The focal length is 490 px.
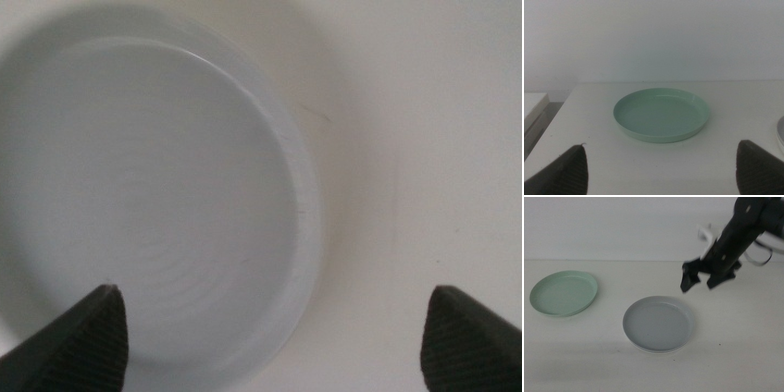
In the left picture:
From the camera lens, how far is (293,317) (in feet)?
0.75

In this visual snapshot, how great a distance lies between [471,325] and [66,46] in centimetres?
21.3

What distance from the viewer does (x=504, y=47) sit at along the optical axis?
196 mm

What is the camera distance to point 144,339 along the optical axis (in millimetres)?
241

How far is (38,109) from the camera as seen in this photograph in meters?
0.24

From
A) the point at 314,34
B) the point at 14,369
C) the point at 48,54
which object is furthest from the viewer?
the point at 48,54

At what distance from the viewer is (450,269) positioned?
212mm

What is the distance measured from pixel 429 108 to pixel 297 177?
61mm

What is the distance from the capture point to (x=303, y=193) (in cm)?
21.9

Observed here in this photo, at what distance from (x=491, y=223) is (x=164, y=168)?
0.14 metres

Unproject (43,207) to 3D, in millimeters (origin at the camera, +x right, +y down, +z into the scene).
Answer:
(-110, 6, 245)

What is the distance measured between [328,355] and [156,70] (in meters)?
0.15

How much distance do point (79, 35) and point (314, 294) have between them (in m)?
0.16

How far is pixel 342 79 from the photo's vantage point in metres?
0.21

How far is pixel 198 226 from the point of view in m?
0.23

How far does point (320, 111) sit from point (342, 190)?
3.5 cm

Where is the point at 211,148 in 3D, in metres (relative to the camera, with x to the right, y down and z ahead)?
(-0.023, -0.022, 0.223)

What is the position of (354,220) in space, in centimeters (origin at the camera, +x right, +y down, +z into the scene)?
(4.1, 1.1, 21.7)

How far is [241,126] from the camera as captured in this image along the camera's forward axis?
0.721 ft

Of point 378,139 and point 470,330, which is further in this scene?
point 378,139

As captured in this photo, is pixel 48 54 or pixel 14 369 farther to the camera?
pixel 48 54

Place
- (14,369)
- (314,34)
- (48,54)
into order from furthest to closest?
(48,54) > (314,34) > (14,369)
